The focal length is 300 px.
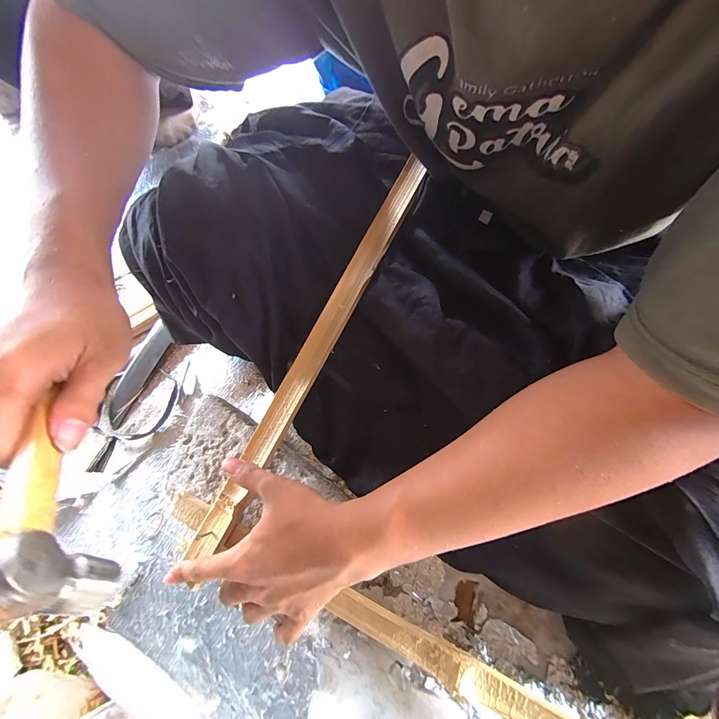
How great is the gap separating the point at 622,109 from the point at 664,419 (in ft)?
0.54

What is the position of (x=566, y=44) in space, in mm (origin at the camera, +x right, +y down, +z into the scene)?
(108, -164, 158)

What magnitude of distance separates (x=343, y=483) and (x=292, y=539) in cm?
16.2

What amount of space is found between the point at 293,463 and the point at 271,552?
0.10 metres

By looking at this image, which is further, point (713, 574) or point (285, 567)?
point (285, 567)

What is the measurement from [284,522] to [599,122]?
1.076 feet

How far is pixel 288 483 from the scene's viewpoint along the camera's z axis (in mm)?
258

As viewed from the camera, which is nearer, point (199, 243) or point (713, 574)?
point (713, 574)

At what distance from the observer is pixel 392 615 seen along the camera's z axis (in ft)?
0.83

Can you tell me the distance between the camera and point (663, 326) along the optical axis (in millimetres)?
163

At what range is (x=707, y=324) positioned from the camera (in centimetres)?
14.6

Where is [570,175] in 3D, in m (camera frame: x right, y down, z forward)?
(0.144, -0.125, 0.207)

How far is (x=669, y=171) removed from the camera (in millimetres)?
184

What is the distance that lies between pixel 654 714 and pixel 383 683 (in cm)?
23.4

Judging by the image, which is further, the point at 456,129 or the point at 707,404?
the point at 456,129

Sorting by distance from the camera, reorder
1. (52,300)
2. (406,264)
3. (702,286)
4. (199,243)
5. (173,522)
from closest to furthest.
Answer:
(702,286) < (52,300) < (199,243) < (406,264) < (173,522)

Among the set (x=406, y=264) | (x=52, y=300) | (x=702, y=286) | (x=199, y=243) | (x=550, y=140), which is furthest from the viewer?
(x=406, y=264)

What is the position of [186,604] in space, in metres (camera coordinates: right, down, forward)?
(-0.197, 0.279, 0.346)

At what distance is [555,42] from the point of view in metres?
0.16

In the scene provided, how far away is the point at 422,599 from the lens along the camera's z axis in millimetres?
328

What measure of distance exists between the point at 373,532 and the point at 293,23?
38.3 cm

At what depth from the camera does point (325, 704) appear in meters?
0.31

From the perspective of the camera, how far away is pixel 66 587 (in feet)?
0.45
